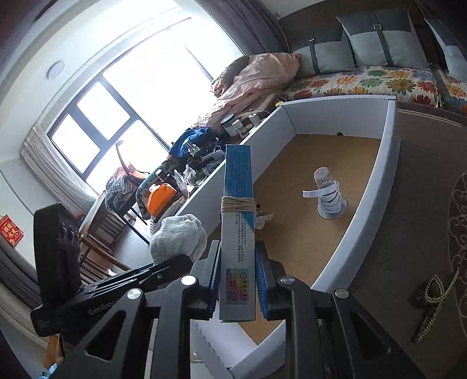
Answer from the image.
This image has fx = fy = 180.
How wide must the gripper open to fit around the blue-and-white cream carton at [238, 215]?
22 mm
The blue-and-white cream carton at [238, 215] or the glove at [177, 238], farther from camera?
The glove
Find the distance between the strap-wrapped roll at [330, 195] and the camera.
242 mm
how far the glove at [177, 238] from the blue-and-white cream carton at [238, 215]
82 mm
